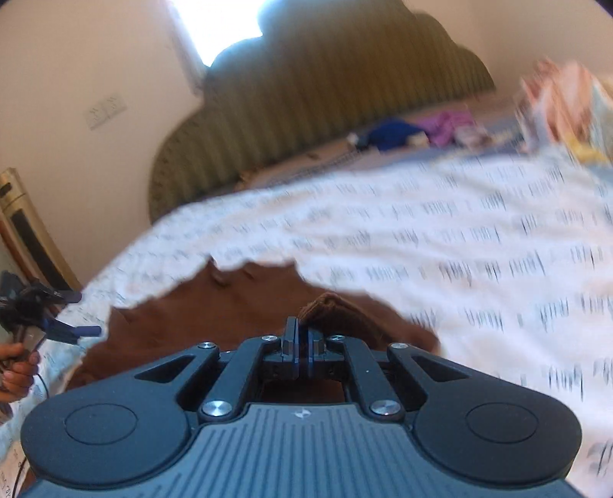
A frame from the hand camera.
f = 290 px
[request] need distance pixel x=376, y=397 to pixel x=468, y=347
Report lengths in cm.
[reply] 17.9
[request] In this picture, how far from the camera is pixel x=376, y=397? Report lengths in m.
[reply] 0.061
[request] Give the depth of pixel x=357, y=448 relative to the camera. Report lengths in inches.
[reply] 1.8
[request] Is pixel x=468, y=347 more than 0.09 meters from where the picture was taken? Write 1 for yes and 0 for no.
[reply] 1
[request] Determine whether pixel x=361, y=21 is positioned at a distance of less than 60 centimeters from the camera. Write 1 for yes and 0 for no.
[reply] 0
